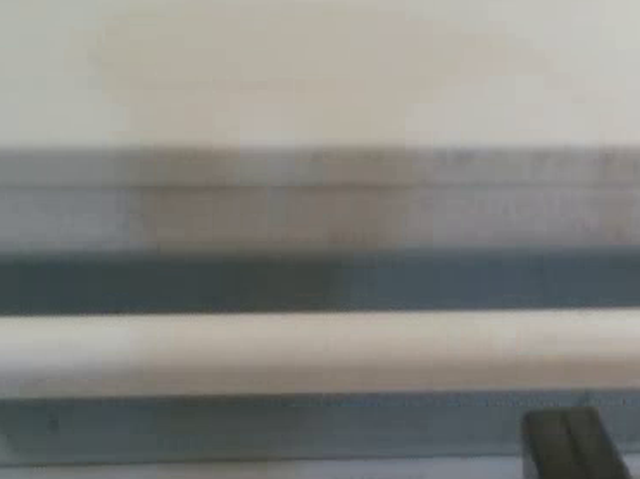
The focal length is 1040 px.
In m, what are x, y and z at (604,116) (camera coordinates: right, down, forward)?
(0.077, -0.033, 0.280)

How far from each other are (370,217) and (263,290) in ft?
0.169

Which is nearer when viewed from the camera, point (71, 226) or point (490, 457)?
point (71, 226)

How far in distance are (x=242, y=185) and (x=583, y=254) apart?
10.7 cm

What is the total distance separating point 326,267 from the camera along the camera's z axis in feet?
1.061

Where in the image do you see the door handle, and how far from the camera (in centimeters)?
(344, 343), 26.2 centimeters

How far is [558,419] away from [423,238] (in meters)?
0.141

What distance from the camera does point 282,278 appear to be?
1.074ft

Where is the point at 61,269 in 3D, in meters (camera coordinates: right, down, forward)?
(-0.078, 0.009, 0.323)

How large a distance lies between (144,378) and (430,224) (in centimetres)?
9.3

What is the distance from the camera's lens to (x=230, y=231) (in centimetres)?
30.3

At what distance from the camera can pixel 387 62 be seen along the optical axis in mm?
290

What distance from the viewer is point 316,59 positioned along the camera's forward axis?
29.1 centimetres

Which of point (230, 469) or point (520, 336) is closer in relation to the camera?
point (520, 336)

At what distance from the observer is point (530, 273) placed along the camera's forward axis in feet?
1.062

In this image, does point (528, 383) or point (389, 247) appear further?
point (389, 247)

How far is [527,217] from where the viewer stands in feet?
0.981

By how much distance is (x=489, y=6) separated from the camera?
30.0 cm
